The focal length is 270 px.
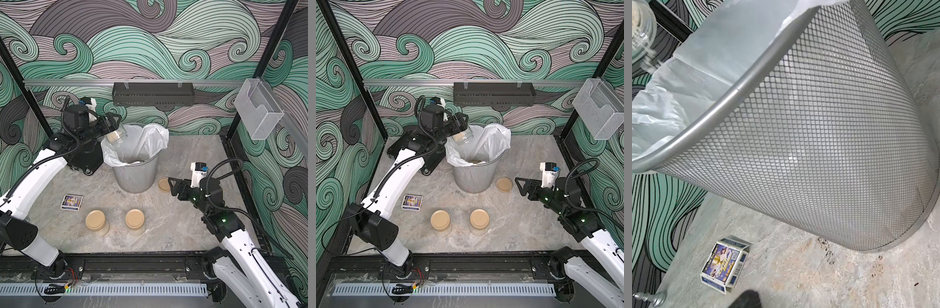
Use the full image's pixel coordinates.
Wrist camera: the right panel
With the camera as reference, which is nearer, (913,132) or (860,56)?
(860,56)

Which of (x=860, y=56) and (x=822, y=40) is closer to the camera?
(x=822, y=40)

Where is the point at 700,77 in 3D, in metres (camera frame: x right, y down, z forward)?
(-0.094, -0.086, 0.372)

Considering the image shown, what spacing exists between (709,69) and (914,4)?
0.41 meters

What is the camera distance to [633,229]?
2.642ft

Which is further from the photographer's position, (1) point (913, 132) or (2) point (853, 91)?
(1) point (913, 132)

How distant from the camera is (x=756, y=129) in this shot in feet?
0.63

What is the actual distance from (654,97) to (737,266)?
333 mm

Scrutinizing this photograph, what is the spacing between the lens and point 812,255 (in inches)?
17.37

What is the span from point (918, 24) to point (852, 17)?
0.45 m

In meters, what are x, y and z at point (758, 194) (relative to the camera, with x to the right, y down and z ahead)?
(-0.019, 0.031, 0.245)

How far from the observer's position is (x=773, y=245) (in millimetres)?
516

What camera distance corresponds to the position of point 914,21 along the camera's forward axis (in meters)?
0.53

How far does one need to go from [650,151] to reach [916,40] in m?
0.52

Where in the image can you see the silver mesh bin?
(808, 161)

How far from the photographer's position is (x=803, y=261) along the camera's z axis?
449 mm

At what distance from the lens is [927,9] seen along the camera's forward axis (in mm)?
498

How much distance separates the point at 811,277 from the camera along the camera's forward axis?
0.42 m
